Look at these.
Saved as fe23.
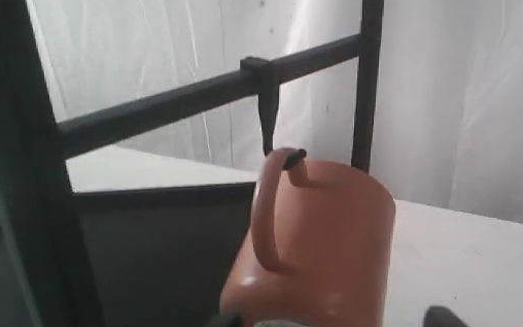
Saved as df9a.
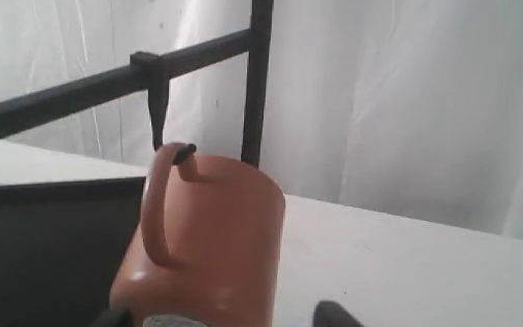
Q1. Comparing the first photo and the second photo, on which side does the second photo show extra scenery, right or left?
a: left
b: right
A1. b

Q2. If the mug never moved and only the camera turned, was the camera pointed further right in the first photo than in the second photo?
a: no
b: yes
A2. a

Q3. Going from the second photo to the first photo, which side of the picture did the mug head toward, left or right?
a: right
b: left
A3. a

